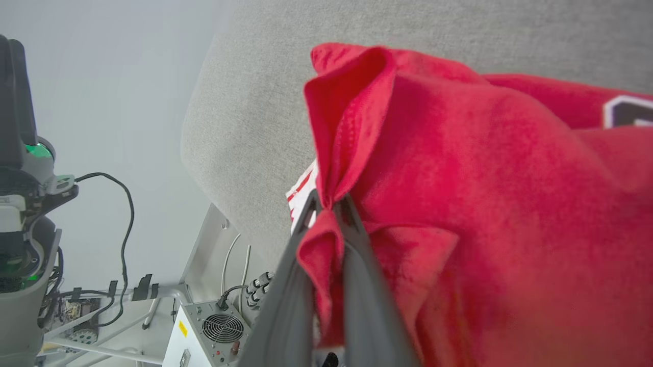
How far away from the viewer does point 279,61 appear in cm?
27.1

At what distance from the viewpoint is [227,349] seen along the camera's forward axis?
26.91 inches

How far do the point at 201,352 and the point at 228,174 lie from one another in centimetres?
61.9

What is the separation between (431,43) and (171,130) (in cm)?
73.7

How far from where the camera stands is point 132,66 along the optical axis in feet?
1.863

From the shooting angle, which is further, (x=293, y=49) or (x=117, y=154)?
(x=117, y=154)

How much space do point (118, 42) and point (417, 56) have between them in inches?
26.93

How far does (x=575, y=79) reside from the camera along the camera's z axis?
107 mm

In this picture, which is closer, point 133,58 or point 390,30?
point 390,30

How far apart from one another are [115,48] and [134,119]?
0.175 m

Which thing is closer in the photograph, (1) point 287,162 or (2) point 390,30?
(2) point 390,30

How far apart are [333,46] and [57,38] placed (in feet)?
2.216

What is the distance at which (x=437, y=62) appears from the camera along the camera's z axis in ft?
0.419

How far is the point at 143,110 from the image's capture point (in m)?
0.637

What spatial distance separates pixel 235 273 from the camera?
1.015 metres

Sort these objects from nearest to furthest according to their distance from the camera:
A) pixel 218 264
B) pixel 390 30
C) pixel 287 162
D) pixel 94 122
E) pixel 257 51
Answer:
pixel 390 30 < pixel 287 162 < pixel 257 51 < pixel 94 122 < pixel 218 264

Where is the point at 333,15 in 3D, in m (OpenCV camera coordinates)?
(0.008, -0.153, 0.228)

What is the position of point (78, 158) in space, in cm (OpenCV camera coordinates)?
(-64.0, -6.1, 62.7)

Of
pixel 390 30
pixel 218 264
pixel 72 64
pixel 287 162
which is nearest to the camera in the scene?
pixel 390 30

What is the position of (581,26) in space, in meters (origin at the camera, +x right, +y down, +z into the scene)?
(0.120, -0.072, 0.108)

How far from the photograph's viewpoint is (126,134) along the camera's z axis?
2.148 ft

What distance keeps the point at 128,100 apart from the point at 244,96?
0.499 meters

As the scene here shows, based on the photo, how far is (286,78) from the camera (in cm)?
25.4
